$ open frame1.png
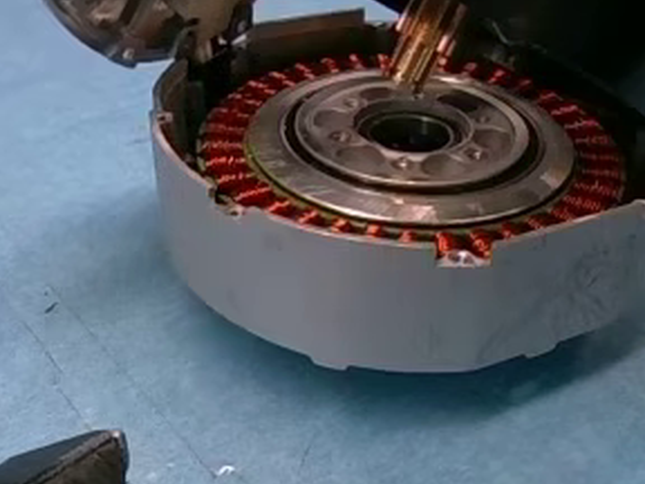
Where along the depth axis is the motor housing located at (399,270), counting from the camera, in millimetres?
121

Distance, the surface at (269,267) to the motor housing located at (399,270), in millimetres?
20

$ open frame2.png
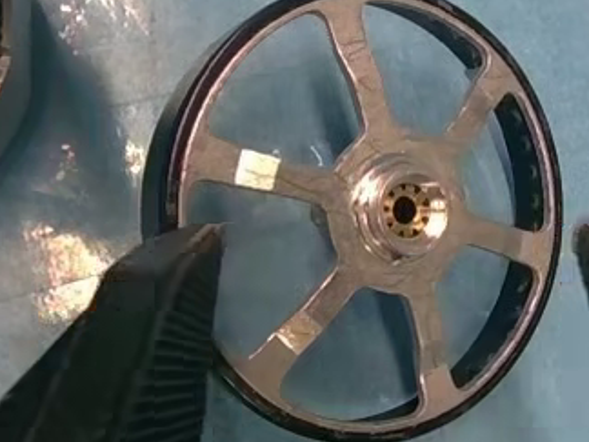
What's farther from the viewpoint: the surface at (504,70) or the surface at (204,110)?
surface at (504,70)

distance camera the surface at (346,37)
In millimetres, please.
133

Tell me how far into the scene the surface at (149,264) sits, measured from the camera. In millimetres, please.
86

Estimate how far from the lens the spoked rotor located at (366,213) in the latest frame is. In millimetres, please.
131

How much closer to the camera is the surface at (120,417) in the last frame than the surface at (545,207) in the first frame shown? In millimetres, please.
79

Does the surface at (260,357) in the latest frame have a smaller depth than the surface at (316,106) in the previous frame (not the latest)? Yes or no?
Yes

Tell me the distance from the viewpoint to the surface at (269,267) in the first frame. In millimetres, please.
129

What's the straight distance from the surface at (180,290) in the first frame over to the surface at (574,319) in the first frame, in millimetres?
73

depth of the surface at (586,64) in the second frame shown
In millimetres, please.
194

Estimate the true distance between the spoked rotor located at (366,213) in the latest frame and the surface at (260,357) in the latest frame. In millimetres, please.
31

